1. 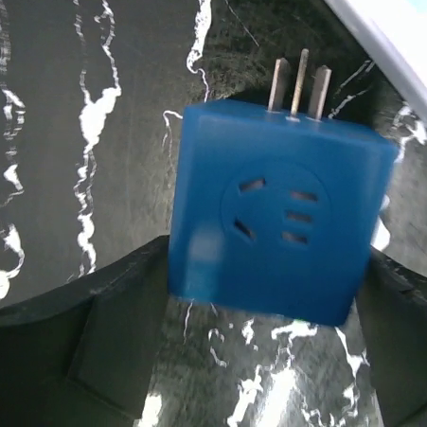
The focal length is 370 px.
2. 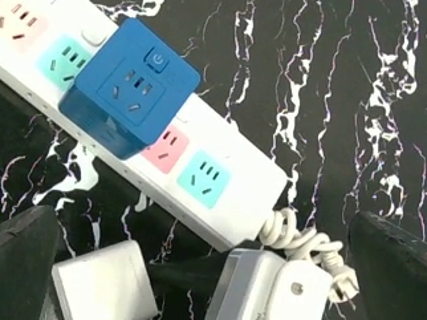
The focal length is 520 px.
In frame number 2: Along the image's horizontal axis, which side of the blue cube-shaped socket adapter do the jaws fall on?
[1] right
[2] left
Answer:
[1] right
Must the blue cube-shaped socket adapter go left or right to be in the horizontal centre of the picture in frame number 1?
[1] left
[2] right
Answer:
[1] left
